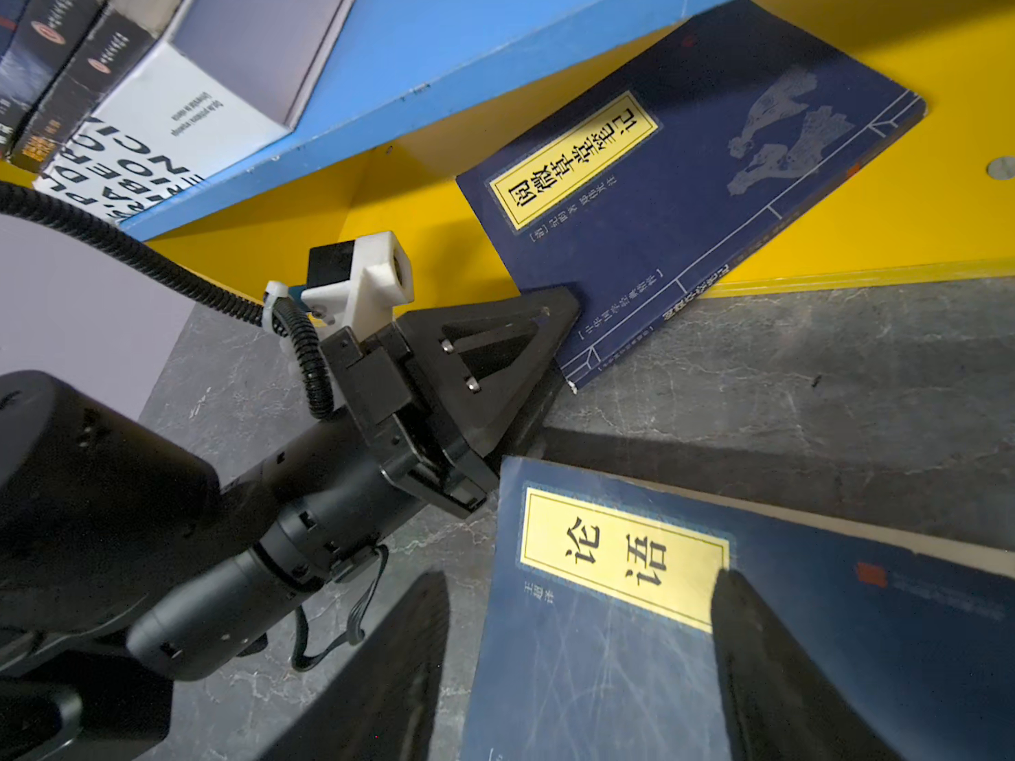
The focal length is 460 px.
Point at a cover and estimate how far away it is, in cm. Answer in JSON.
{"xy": [628, 201], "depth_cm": 23.8}
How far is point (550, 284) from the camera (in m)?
0.241
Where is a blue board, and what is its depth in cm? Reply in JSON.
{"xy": [476, 15], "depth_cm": 13.9}
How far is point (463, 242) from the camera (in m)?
0.328
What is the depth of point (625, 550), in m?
0.179
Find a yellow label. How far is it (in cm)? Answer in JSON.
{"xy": [646, 562], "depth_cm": 17.3}
